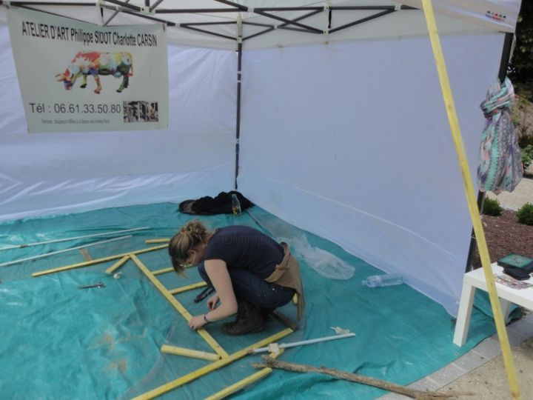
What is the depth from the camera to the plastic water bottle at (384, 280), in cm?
324.6
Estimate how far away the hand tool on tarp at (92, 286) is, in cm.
302.1
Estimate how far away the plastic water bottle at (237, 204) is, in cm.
480.5
